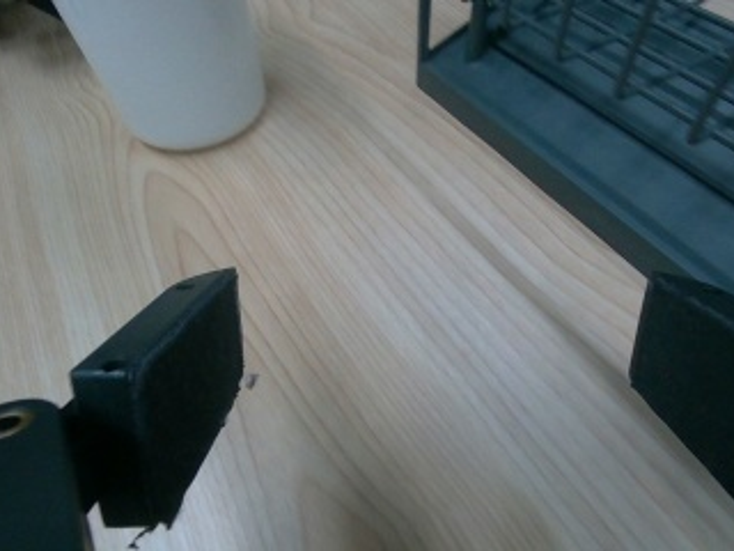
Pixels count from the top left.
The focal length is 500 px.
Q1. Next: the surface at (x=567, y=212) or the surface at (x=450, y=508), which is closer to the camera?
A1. the surface at (x=450, y=508)

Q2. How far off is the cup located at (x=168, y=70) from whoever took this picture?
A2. 19.1 cm

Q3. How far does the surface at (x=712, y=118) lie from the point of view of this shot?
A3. 17.2 cm

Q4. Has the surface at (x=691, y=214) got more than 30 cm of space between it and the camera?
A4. no

